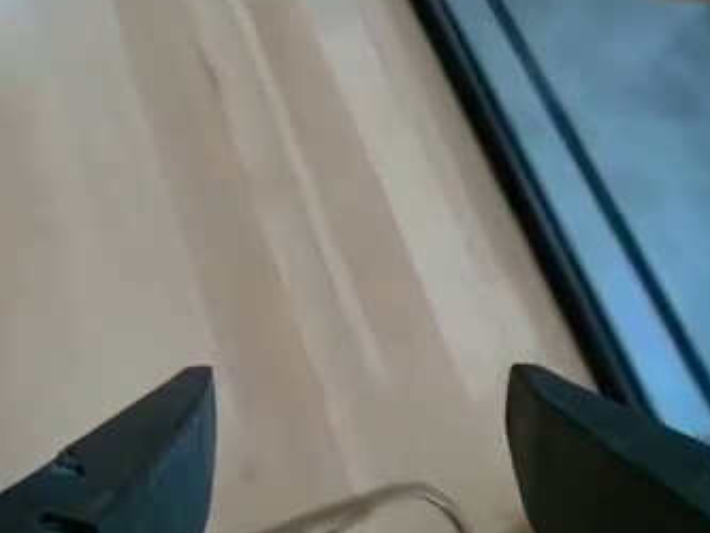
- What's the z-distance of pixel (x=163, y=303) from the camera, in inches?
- ~14.3 in
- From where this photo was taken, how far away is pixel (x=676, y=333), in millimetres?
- ~1875 mm
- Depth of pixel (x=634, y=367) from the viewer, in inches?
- ~18.6 in
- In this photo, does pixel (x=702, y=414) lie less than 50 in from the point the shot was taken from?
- no
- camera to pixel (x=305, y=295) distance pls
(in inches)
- ~15.9 in
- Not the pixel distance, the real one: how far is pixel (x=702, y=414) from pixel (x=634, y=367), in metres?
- ~1.505 m
